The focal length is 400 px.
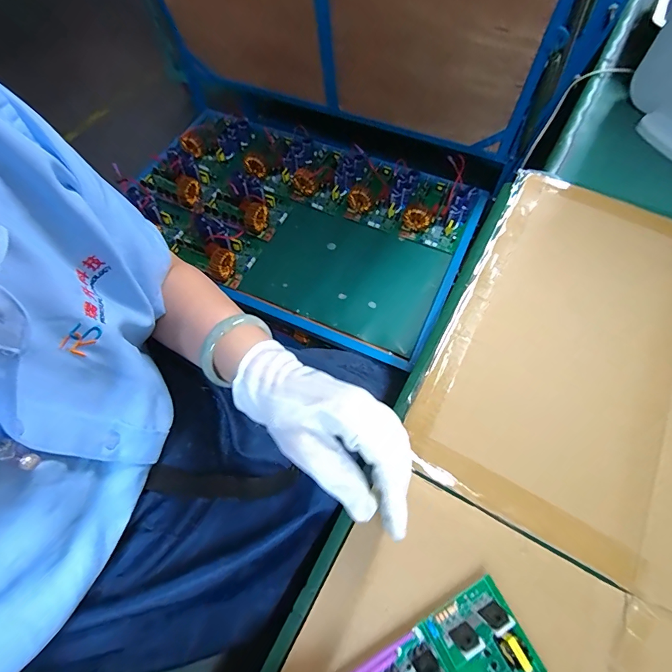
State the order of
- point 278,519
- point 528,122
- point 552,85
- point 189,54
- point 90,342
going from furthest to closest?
point 189,54 → point 528,122 → point 552,85 → point 278,519 → point 90,342

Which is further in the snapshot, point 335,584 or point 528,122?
point 528,122

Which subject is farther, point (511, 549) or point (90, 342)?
point (511, 549)

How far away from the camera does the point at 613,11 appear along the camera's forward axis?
27.93 inches

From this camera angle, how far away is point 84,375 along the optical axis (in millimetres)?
268

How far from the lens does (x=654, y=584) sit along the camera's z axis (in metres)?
0.30

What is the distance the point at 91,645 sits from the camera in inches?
13.63

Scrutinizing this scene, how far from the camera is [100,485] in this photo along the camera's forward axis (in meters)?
0.30

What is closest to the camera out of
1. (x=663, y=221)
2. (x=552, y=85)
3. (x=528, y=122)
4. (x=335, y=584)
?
(x=335, y=584)

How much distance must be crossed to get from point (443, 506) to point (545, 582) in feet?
0.29

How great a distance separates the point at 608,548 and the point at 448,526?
0.395ft

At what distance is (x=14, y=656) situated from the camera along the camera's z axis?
9.28 inches

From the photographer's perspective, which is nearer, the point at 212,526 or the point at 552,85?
the point at 212,526

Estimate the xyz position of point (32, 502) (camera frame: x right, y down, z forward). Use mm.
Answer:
(-182, 100, 231)

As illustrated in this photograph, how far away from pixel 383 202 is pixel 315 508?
782 mm

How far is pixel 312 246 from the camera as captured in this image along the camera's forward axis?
0.95 meters

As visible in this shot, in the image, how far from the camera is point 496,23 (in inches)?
25.64

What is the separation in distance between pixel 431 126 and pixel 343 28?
256 millimetres

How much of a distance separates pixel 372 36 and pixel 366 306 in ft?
1.66

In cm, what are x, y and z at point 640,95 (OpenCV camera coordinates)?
(42.2, -33.4, 58.0)

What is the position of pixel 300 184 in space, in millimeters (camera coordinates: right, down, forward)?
(-89, -370, 983)

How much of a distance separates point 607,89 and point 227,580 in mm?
807

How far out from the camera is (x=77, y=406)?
26.4cm
